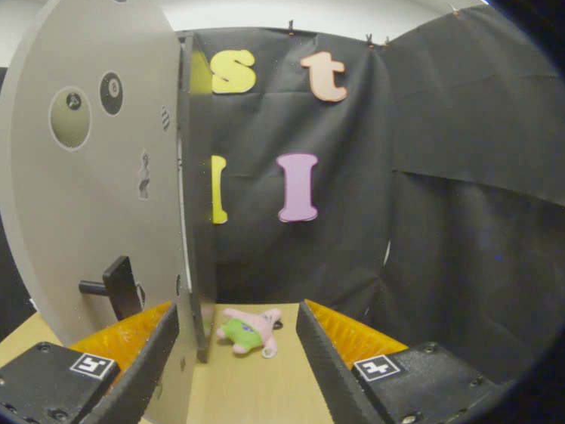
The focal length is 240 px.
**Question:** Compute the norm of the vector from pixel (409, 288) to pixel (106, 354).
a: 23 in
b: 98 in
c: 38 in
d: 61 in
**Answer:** c

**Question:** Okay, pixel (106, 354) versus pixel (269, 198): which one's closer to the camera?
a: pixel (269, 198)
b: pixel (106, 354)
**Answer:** b

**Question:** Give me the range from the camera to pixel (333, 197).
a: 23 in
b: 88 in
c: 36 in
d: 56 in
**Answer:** c

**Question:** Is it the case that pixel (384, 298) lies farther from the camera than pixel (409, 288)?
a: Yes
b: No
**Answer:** a

